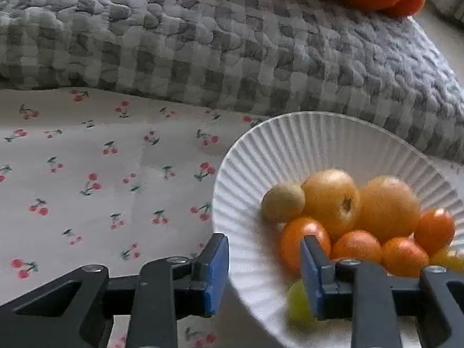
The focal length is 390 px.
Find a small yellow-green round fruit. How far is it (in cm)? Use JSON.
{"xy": [283, 204], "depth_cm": 24.2}
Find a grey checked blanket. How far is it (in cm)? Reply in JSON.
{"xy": [49, 16], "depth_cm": 27.5}
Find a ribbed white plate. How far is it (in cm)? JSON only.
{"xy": [286, 147], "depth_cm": 29.2}
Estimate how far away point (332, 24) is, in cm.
38.9
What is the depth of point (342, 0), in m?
0.446
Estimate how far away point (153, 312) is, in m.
0.073
